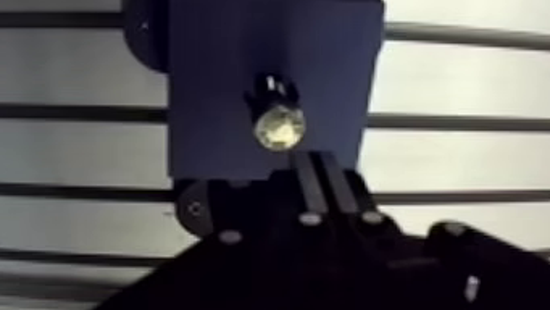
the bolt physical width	0.016 m
